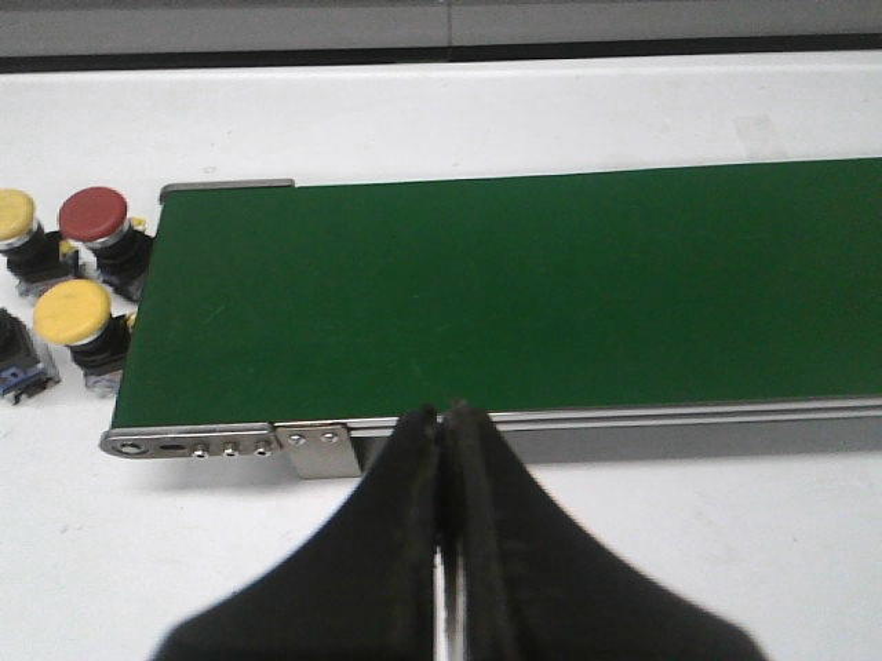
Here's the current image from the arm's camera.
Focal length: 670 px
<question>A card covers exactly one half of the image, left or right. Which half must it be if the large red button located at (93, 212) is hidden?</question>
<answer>left</answer>
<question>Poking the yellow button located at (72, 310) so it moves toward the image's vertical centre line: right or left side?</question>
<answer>left</answer>
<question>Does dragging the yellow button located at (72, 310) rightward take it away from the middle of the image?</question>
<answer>no</answer>
